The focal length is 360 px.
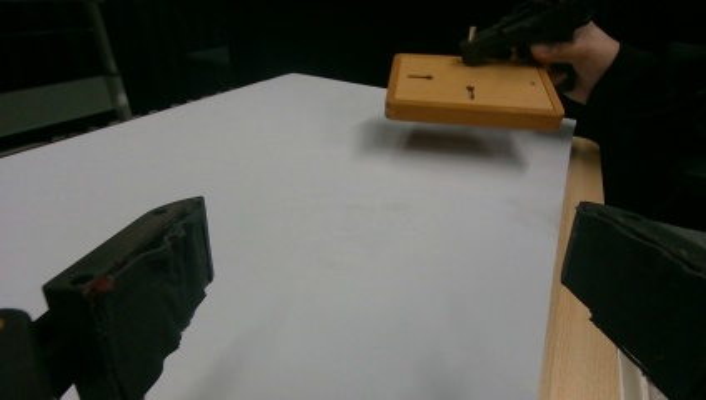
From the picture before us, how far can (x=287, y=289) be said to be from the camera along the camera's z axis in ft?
0.731

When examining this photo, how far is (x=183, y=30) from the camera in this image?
181.4 centimetres

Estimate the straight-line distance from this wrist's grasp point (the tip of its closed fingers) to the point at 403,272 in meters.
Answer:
0.135

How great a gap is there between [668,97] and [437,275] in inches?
13.48

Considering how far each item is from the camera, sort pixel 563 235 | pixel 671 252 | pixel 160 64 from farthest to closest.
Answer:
pixel 160 64, pixel 563 235, pixel 671 252

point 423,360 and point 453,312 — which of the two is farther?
point 453,312

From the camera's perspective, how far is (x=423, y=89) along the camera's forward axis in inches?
14.86

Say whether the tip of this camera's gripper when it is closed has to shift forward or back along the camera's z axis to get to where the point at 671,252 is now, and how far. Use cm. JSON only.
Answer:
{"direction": "back", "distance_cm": 4.8}

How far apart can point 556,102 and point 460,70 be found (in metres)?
0.108

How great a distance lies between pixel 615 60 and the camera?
15.21 inches

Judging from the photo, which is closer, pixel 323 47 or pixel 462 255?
pixel 462 255

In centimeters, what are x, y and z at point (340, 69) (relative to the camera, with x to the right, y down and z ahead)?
(-2.9, -30.1, 82.9)

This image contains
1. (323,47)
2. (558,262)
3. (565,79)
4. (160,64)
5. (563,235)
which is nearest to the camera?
(558,262)

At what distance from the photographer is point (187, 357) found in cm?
18.1

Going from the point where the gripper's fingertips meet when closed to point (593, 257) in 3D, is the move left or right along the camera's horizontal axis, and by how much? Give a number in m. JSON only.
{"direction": "right", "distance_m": 0.045}

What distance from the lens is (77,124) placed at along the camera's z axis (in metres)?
1.577

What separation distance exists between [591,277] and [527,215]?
9.36 inches

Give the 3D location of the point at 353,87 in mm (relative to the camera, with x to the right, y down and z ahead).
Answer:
(1, -201, 644)

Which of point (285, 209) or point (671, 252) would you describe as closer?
point (671, 252)

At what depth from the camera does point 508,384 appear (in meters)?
0.174

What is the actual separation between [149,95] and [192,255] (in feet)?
6.815

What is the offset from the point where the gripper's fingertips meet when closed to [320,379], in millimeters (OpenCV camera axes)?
(-25, 79, 60)

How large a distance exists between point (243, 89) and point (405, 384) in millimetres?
553

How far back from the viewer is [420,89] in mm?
378

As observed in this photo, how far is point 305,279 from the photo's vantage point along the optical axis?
231 mm

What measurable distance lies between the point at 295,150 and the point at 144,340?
347 mm

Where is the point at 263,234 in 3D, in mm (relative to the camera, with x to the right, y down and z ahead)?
(-67, 25, 270)
